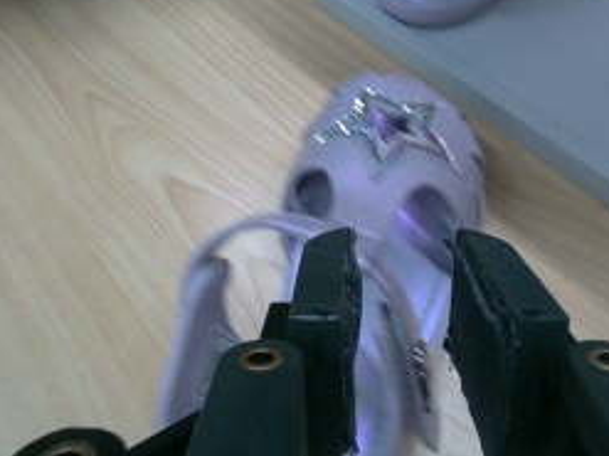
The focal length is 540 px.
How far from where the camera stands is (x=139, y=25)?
0.978 ft

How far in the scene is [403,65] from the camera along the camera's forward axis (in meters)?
0.256

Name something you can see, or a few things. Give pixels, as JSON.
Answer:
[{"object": "side strap", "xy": [395, 314]}]

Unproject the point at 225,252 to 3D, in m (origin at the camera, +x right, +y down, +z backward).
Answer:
(-0.030, 0.010, -0.210)

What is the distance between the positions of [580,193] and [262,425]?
0.189 meters

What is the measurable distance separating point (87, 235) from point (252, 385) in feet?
0.587

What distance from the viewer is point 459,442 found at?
6.32 inches

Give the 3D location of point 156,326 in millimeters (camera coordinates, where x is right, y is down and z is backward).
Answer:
(-52, 35, -197)

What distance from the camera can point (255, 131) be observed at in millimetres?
244

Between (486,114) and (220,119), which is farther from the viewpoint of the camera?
(220,119)

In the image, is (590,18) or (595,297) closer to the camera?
(595,297)

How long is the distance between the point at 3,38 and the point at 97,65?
2.50 inches

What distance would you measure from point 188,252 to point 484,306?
0.151 meters

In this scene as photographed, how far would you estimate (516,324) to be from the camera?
70mm

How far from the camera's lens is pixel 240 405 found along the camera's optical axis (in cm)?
6.1

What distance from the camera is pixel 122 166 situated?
9.55 inches

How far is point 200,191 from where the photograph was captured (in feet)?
0.753
